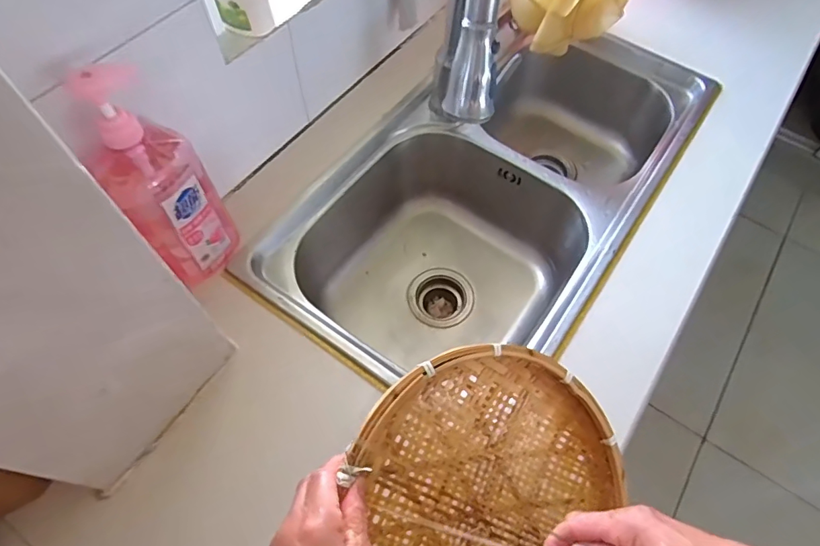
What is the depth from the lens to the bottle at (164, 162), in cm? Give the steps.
Edges: (73, 73), (225, 266)
Actual size across the view ≈ 26.0 cm
Size in the image = √((225 - 73)² + (266 - 73)²) = 246 px
Focal length ≈ 500 px
Distance = focal length · actual size / size in the image = 500 · 26.0 / 246 = 52.8 cm
